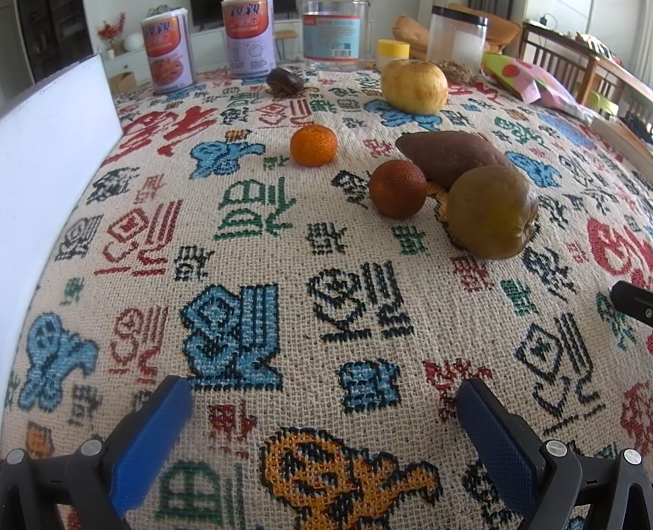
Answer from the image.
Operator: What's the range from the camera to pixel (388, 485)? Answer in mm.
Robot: Approximately 86 mm
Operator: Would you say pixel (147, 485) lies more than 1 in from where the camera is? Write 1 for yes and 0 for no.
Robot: 1
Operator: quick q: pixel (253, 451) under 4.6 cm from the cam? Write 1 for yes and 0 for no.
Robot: 0
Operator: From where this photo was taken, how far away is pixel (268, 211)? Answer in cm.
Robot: Approximately 17.5 cm
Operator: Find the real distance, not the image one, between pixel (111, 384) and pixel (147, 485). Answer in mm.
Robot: Approximately 63 mm
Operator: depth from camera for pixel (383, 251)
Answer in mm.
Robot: Approximately 154 mm
